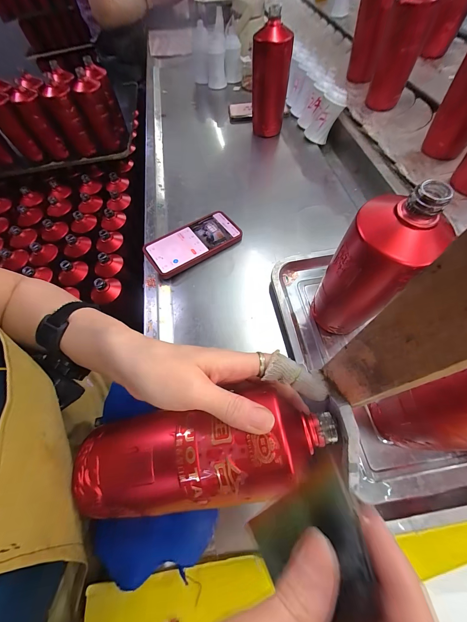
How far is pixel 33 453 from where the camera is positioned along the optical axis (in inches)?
6.97

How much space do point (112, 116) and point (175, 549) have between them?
3.444 ft

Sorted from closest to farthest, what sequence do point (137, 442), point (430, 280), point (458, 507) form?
point (430, 280)
point (137, 442)
point (458, 507)

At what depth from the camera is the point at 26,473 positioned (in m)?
0.168

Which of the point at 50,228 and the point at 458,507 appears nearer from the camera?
the point at 458,507

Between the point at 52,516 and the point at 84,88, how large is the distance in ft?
3.208

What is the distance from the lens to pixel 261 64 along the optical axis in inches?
21.44

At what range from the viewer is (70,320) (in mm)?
244

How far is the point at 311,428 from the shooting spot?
20.9 cm

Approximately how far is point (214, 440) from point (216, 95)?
1.006 m

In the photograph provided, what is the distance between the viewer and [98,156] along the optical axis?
838mm

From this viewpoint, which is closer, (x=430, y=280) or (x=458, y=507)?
(x=430, y=280)

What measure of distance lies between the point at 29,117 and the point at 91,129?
16.8cm

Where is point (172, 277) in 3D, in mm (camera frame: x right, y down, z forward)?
(-103, -58, 419)

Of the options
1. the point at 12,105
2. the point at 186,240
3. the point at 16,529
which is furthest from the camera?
the point at 12,105

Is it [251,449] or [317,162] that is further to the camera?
[317,162]

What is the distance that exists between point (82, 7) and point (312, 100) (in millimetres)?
1063

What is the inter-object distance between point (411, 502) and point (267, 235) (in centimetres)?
99.5

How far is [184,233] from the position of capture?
452 mm

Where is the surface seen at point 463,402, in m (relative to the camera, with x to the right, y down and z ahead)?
(0.168, 0.066, 0.190)

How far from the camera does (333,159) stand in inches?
26.21

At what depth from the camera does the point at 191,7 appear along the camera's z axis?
3.700 ft

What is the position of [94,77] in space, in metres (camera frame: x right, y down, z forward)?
(-0.423, -0.712, 0.737)
